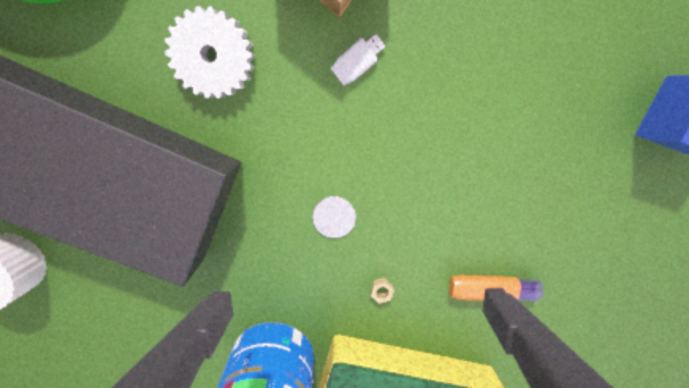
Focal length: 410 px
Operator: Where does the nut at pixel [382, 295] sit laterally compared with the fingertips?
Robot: Right by 0.016 meters
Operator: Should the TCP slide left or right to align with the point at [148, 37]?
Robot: Left
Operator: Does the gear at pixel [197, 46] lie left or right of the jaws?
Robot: Left
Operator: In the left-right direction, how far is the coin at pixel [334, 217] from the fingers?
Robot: Left by 0.013 meters
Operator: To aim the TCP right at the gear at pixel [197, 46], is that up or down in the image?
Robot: Up
